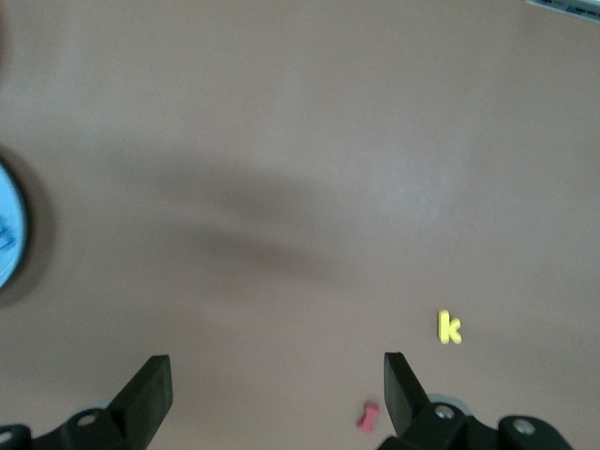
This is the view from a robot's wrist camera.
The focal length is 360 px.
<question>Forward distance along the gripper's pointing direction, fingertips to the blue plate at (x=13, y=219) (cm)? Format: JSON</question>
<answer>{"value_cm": 21.9}</answer>
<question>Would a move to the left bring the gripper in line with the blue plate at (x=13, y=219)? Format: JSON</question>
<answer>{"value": true}</answer>
